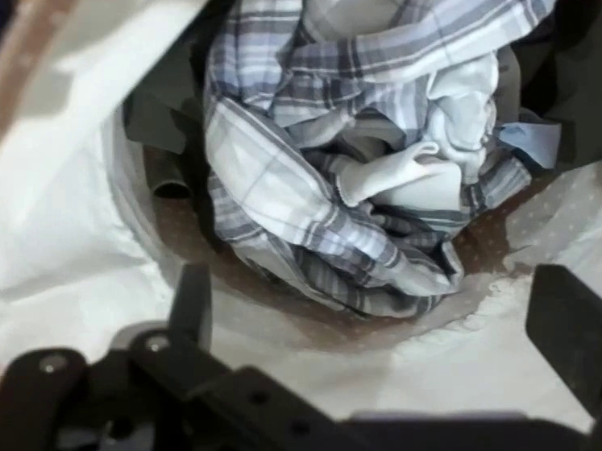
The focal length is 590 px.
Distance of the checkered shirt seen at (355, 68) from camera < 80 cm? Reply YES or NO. YES
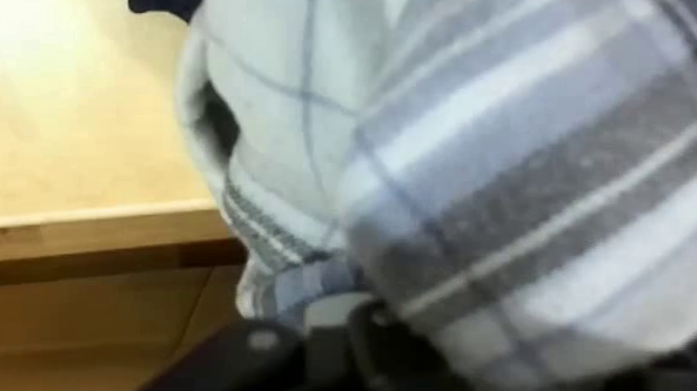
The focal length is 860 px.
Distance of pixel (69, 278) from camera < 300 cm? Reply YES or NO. YES
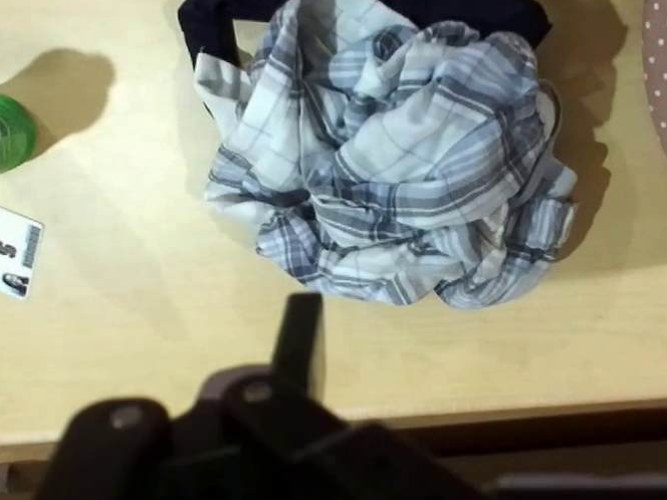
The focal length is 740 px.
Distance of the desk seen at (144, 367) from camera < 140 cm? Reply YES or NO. YES
